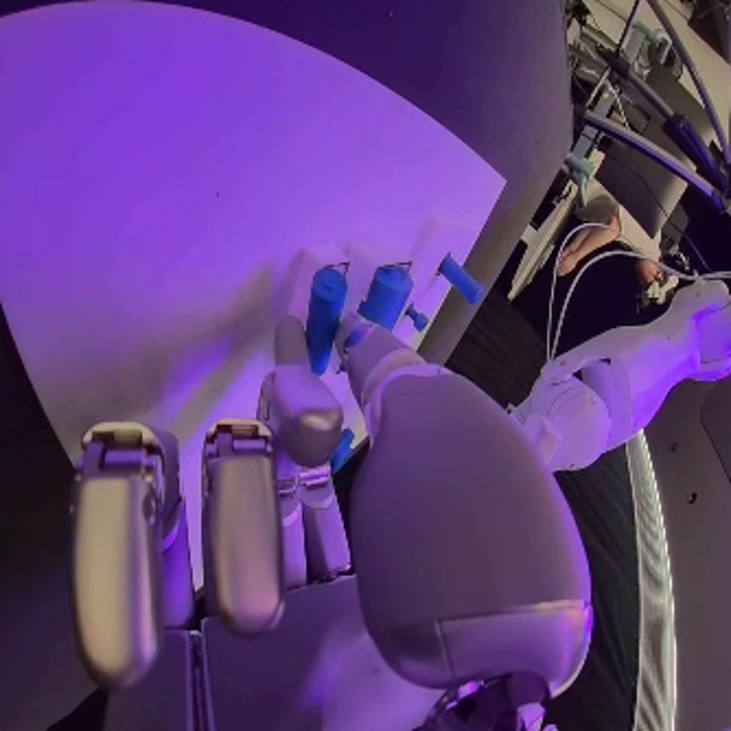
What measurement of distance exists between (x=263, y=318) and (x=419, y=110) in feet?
0.37

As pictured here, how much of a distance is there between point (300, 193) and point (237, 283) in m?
0.04

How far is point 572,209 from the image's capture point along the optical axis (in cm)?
126.8

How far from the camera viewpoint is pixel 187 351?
4.06 inches

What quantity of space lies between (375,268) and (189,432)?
11.5cm

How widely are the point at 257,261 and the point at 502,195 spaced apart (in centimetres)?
32.7

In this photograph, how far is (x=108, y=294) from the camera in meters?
0.07

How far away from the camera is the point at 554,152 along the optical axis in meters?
0.41

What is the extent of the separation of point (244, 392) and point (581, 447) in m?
0.34

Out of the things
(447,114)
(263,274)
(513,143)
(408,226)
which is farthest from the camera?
(513,143)

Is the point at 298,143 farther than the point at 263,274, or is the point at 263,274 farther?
the point at 263,274

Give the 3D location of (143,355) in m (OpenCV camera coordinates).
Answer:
(-0.078, -0.005, 0.086)

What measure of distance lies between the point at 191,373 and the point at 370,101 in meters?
0.12

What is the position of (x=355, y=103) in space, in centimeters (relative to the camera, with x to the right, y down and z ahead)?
(-0.3, -8.2, 10.0)

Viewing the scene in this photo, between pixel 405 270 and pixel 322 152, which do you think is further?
pixel 405 270

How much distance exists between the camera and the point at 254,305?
12.2 centimetres

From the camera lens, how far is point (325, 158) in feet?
0.35

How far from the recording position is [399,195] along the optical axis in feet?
0.52

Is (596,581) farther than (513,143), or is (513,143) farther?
(596,581)

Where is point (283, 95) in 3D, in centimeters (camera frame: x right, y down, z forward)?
(-2.5, -6.9, 7.7)

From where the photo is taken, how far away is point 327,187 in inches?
4.55

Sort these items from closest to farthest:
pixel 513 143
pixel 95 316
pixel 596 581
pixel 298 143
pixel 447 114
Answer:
pixel 95 316 → pixel 298 143 → pixel 447 114 → pixel 513 143 → pixel 596 581

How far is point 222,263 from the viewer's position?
96 millimetres
